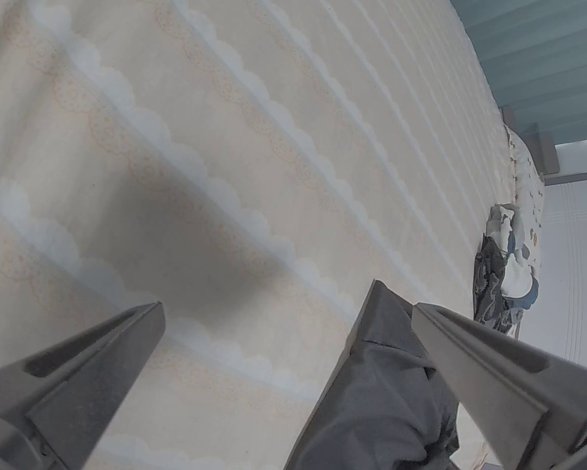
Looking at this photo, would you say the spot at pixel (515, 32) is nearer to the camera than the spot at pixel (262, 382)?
No

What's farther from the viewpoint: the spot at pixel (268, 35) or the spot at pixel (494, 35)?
The spot at pixel (494, 35)

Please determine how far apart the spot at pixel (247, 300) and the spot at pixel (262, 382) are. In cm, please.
6.2 cm

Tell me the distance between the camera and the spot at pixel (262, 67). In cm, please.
17.2 cm

